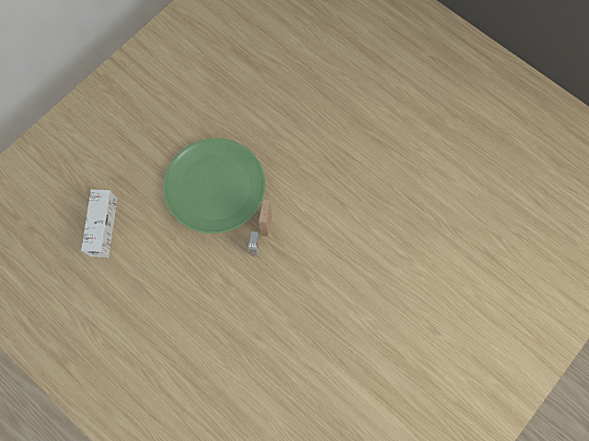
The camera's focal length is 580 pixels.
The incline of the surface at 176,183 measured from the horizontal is 20 degrees.
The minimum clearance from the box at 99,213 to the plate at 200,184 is 3.9 inches.
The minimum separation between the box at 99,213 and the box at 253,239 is 11.1 inches.
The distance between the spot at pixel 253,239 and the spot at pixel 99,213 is 12.1 inches.
